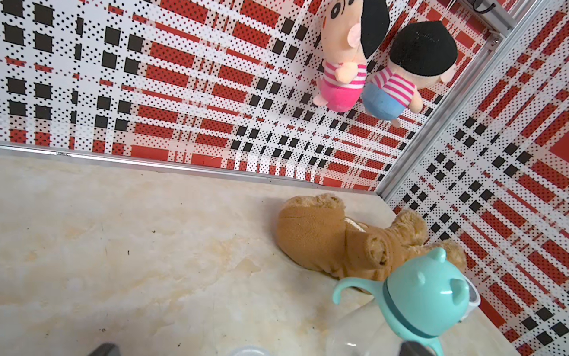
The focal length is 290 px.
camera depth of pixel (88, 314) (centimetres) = 27
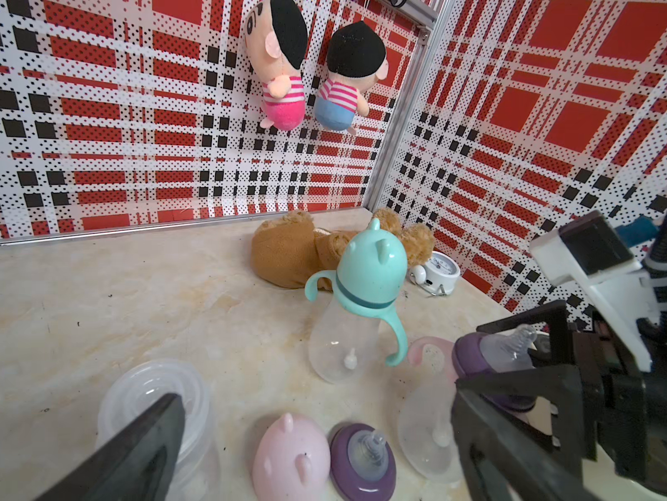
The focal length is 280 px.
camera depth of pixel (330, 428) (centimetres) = 30
